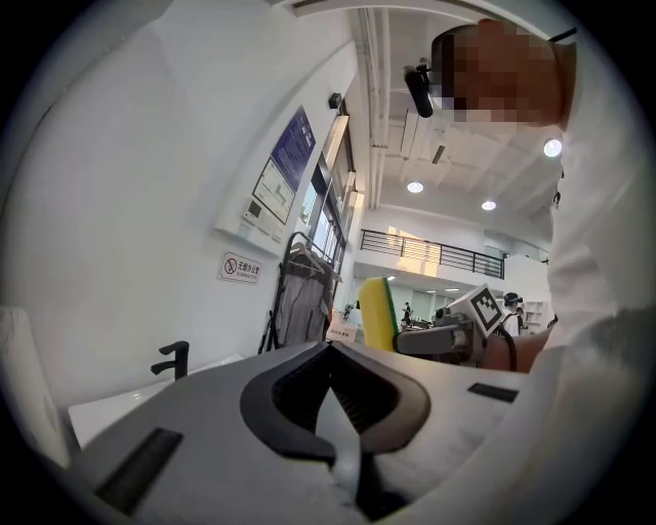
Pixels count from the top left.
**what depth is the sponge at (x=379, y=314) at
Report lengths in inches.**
8.0 inches

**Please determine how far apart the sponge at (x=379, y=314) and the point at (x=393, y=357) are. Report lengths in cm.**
13.5 centimeters

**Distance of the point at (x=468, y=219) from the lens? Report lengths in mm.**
4465 millimeters

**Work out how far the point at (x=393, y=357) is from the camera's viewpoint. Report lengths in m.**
0.073 meters

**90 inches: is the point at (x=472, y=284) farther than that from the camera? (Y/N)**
Y

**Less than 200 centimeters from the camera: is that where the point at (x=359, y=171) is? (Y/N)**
N

